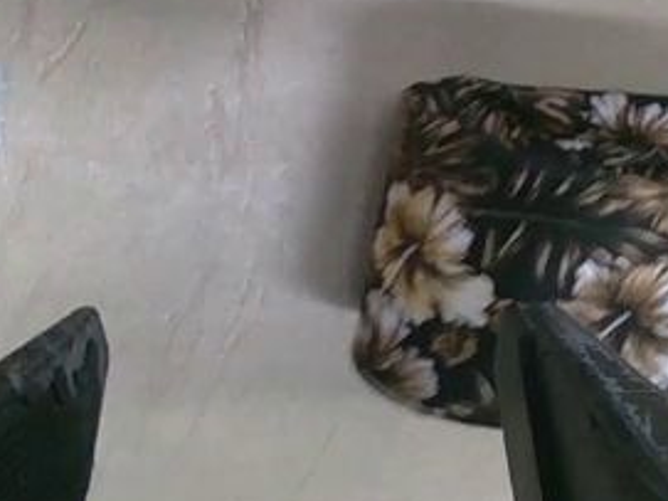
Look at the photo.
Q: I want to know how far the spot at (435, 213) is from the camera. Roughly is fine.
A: Approximately 20 cm.
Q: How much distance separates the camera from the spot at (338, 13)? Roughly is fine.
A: I'd say 21 cm.
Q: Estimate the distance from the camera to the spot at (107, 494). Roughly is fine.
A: It's 24 cm away.
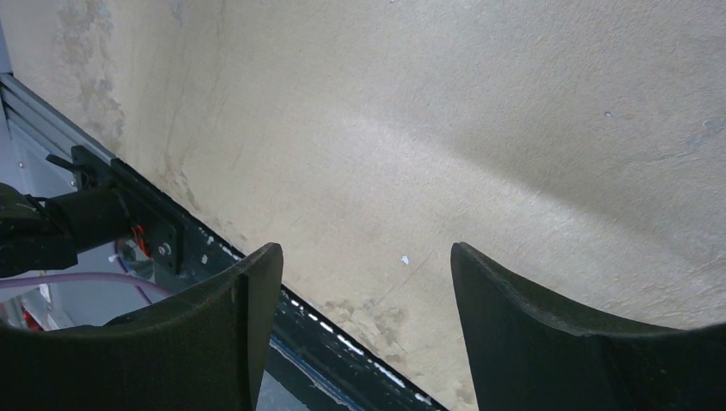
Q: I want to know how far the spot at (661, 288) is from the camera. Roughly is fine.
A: Approximately 17 cm.
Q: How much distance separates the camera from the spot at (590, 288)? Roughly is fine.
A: I'd say 19 cm.
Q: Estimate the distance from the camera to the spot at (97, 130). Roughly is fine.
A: It's 41 cm away.
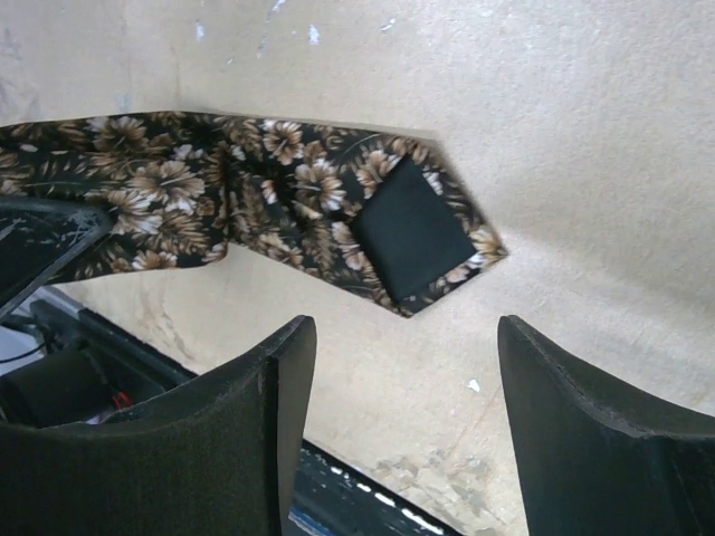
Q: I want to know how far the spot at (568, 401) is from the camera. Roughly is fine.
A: Approximately 8 cm.
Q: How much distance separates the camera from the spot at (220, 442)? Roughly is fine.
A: I'd say 8 cm.
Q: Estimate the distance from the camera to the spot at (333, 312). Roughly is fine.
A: It's 25 cm away.
